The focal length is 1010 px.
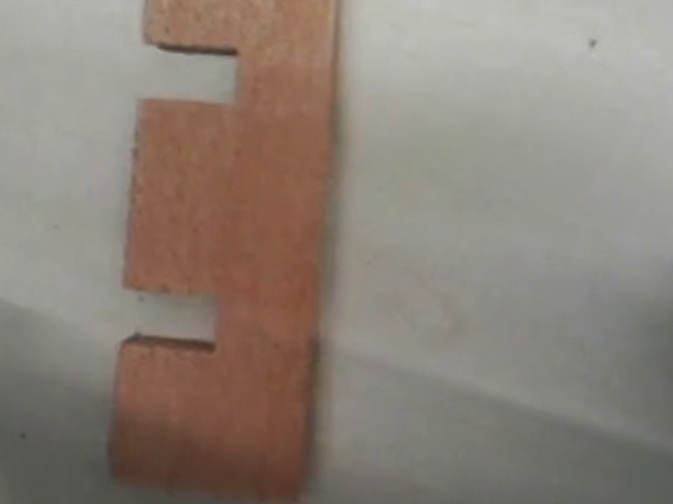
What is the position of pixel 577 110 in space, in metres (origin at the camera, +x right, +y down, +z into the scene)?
(0.030, -0.018, 0.128)

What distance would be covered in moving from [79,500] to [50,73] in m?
0.058

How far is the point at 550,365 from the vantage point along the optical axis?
0.133 m

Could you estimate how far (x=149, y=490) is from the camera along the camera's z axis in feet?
0.461

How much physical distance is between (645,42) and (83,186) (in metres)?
0.075

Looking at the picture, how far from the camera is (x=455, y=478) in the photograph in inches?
5.34

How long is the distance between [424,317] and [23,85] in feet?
0.205

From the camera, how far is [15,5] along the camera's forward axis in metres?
0.134

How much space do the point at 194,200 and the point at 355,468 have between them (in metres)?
0.041

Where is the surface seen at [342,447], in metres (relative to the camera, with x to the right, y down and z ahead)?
(0.001, 0.025, 0.137)

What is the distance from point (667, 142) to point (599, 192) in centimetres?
1.0

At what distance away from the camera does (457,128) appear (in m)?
0.130

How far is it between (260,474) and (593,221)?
0.053 m

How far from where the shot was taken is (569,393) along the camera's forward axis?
133 millimetres

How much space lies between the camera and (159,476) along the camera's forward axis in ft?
0.438

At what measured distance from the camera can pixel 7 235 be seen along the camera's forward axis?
13.8cm

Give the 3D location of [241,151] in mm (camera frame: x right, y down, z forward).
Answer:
(-12, -13, 128)

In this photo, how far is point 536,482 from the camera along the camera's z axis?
0.442ft
